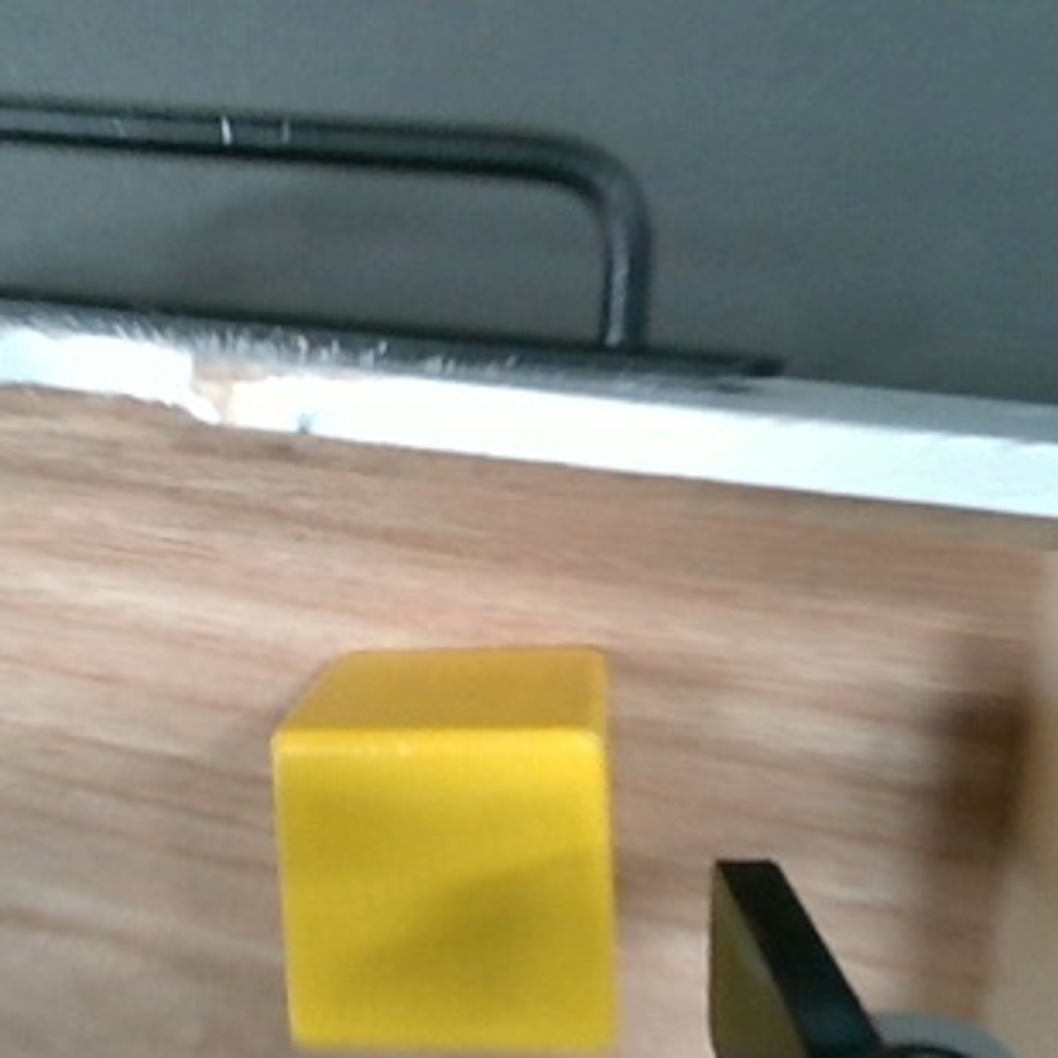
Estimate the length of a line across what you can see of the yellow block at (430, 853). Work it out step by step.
Physical size ≈ 4.1 cm
Opposite edges: (283, 859), (611, 846)
Apparent size = √((611 − 283)² + (859 − 846)²) = 328 px
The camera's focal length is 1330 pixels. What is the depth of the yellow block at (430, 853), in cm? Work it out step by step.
Depth = focal length × physical size / apparent size = 1330 × 4.1 / 328 = 16.6 cm
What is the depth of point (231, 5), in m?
0.335
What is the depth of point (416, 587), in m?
0.230
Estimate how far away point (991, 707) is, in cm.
21.9
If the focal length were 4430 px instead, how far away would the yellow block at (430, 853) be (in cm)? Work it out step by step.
Depth = focal length × physical size / apparent size = 4430 × 4.1 / 328 = 55.4 cm
